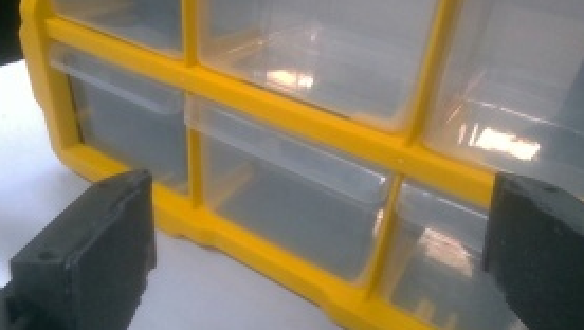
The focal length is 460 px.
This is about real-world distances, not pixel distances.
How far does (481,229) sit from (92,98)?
0.835 feet

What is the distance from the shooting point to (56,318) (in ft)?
0.175

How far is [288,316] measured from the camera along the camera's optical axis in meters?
0.258

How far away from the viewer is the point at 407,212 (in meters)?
0.195

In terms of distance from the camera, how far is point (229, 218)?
282 millimetres

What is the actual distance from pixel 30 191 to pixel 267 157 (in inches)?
8.03

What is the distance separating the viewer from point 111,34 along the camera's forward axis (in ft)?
0.878

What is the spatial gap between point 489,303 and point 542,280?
0.448 ft

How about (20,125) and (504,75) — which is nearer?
(504,75)

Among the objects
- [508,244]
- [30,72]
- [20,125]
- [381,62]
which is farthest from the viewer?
[20,125]

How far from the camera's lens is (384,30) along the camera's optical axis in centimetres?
18.1

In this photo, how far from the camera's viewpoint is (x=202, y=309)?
256 millimetres

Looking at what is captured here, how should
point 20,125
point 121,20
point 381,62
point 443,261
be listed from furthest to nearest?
point 20,125, point 121,20, point 443,261, point 381,62

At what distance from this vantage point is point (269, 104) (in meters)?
0.219

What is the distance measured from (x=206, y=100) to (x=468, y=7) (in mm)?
135

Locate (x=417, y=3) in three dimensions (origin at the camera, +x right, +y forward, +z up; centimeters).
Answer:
(4.6, 16.9, 5.9)

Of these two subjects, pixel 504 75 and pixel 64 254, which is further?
pixel 504 75

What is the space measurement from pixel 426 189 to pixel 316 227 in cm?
7.4

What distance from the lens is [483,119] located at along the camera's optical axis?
17.3 centimetres

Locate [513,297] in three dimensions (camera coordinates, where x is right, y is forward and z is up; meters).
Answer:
(0.044, 0.092, -0.026)

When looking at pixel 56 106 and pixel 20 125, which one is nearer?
pixel 56 106

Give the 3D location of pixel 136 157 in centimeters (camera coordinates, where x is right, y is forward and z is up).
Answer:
(-10.6, 30.9, 0.5)

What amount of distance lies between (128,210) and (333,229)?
0.181 m
